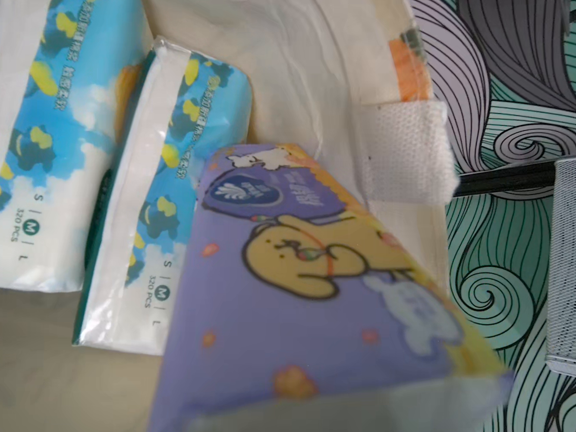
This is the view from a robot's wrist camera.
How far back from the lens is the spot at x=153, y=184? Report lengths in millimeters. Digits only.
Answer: 137
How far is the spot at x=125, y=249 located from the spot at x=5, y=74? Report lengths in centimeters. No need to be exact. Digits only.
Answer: 8
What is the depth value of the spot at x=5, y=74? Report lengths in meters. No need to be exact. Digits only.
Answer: 0.11
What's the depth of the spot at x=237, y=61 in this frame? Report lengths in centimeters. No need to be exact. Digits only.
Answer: 15
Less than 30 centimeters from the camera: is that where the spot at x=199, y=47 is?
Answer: yes
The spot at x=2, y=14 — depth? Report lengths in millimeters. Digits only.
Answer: 112
